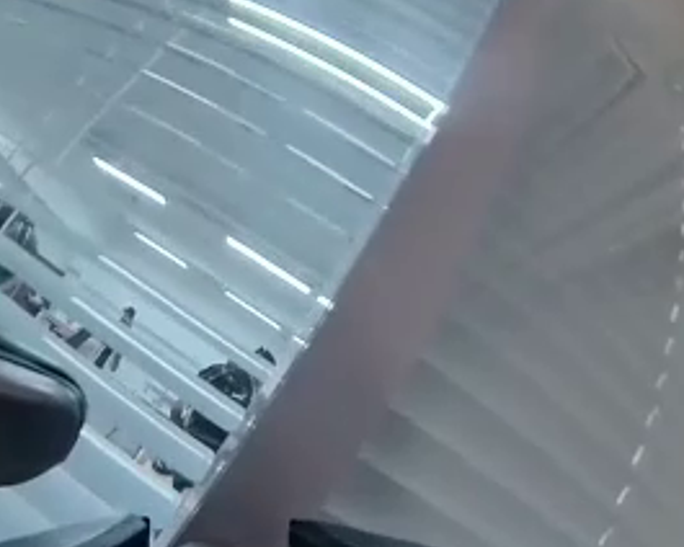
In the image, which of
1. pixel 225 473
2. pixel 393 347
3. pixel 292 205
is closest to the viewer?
pixel 225 473

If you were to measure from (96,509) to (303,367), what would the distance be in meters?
0.095

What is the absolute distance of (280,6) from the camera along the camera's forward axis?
0.696ft

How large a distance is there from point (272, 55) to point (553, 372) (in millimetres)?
207

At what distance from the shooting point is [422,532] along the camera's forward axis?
0.451 ft

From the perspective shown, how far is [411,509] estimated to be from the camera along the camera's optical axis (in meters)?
0.139

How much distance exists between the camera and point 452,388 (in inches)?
6.19

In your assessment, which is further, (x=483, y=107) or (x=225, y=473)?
(x=483, y=107)

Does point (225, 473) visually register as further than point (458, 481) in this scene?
No

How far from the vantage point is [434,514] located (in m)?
0.141

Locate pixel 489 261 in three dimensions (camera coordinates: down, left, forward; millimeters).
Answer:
(-6, -65, 179)

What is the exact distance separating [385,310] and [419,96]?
132 millimetres

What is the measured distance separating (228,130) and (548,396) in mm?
190

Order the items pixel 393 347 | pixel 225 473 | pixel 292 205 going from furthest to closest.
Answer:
1. pixel 292 205
2. pixel 393 347
3. pixel 225 473

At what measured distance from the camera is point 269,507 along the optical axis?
0.336 feet

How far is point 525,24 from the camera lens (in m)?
0.215

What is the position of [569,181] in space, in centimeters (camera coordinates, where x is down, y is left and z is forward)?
(-5.1, -12.6, 21.5)

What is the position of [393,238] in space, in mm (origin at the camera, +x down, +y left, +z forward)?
(-12, -18, 142)

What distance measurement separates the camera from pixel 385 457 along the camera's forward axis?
141mm

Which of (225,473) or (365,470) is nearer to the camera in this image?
(225,473)

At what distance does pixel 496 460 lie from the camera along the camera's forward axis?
0.513 feet

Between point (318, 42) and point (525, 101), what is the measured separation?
11.0 cm
